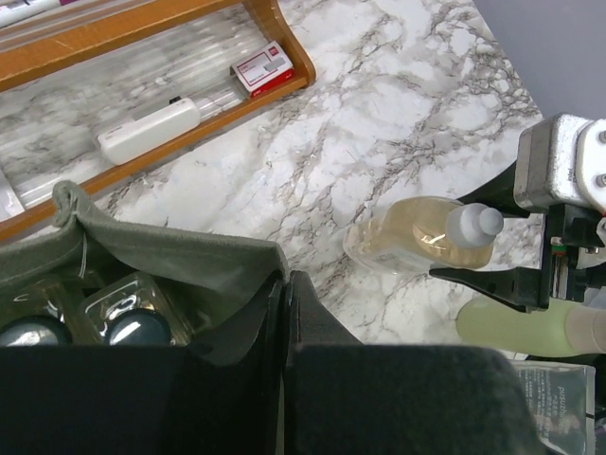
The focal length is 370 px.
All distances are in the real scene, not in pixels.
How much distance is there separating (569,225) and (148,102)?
0.41 metres

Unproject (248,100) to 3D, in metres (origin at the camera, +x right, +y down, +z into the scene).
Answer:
(-0.067, -0.152, 0.426)

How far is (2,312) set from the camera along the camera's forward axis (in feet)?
0.66

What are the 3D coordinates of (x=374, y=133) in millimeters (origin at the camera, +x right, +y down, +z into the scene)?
(91, -133, 498)

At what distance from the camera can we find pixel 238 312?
0.323 ft

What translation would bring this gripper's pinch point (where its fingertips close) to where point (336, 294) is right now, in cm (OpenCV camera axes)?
(4.3, 5.5, 29.6)

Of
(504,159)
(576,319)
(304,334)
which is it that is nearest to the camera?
(304,334)

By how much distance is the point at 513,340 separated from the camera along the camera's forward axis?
0.41 metres

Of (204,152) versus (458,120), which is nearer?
(204,152)

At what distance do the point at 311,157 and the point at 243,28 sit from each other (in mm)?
181

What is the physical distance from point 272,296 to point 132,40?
0.801 ft

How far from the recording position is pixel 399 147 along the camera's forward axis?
1.664ft

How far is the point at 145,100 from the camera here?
0.41m

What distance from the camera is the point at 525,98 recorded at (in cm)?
60.4

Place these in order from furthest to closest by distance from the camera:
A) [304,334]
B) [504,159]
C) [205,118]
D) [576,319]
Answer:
[504,159] > [205,118] > [576,319] > [304,334]

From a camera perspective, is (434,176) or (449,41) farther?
(449,41)

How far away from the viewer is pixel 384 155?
0.50 meters

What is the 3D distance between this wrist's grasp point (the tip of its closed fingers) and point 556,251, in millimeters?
154

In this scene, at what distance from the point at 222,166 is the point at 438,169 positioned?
30.0cm

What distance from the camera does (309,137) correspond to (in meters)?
0.47

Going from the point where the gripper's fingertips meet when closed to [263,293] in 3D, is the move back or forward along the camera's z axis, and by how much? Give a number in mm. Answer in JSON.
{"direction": "back", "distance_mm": 34}

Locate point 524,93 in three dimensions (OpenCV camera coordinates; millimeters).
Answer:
(358, -229, 605)

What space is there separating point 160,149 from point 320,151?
0.19 metres

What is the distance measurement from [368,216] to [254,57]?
0.24 meters

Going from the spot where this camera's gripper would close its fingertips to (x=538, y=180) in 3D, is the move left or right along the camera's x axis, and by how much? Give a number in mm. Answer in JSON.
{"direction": "right", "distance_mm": 111}

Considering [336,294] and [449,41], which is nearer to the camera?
[336,294]

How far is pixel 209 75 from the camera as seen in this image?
0.44 meters
